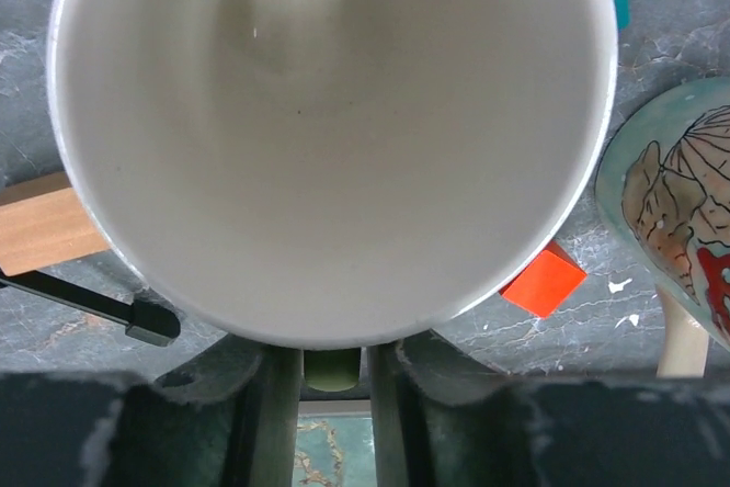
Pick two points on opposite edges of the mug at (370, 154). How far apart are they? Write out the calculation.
True span: about 8.9 cm
Opposite edges: (61, 154), (597, 154)
Apparent span = 597 - 61 = 536 px
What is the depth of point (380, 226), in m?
0.102
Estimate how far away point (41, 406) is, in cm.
3.3
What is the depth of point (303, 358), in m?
0.120
